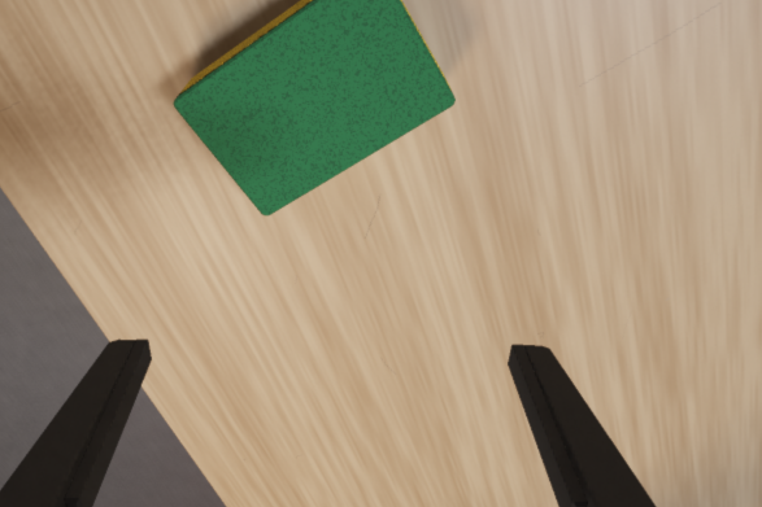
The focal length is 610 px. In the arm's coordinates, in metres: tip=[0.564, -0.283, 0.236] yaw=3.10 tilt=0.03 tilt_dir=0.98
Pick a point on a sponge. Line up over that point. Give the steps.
Sponge: pixel (317, 88)
Where the gripper would land: (340, 111)
Error right in the picture ~ -0.009 m
Error up in the picture ~ 0.009 m
Picture right, in the arm's axes = (cos(yaw), sin(yaw)) = (cos(3.10), sin(3.10)) = (-0.999, 0.042)
Picture up, in the arm's axes = (-sin(yaw), cos(yaw)) = (-0.042, -0.999)
Move = error right * picture right + error up * picture up = -0.009 * (-0.999, 0.042) + 0.009 * (-0.042, -0.999) = (0.009, -0.009) m
New position = tip + move = (0.564, -0.283) + (0.009, -0.009) = (0.573, -0.292) m
Distance to move = sqrt(0.009**2 + (-0.009)**2) = 0.013 m
Lined up to begin with (within 0.02 m)? 0.013 < 0.02, so yes
